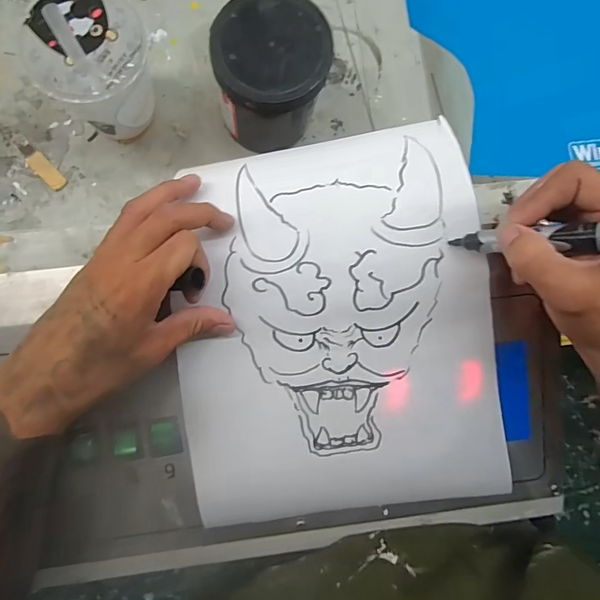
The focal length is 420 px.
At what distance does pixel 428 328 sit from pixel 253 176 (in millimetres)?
185

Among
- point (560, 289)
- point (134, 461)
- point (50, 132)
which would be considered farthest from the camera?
point (50, 132)

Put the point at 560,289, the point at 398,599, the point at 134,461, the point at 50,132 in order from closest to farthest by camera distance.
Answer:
the point at 560,289 → the point at 398,599 → the point at 134,461 → the point at 50,132

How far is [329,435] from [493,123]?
0.802m

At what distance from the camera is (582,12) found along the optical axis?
0.783 meters

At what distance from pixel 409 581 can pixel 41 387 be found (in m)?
0.276

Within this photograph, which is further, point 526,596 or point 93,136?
point 93,136

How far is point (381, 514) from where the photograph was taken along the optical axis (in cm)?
38.0

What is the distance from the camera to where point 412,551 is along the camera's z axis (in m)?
0.345

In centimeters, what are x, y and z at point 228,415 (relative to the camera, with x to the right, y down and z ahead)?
(-5.9, 8.8, 33.9)

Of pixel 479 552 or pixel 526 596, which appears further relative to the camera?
pixel 479 552

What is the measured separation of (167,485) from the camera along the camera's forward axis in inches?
13.47

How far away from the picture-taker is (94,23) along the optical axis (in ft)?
1.160

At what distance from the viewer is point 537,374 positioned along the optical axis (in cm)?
37.5

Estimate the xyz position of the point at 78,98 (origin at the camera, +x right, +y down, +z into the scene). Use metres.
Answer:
(-0.202, -0.183, 0.349)

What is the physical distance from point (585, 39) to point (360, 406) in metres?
0.884

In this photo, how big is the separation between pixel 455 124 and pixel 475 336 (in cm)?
48.3

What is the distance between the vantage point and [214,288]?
31.8 cm

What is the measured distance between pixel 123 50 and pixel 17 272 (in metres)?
0.224

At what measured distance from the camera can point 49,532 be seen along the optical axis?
317 mm

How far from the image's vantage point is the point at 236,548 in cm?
37.5

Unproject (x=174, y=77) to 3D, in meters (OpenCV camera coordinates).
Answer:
(-0.163, -0.288, 0.503)

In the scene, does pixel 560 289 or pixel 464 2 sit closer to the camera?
pixel 560 289
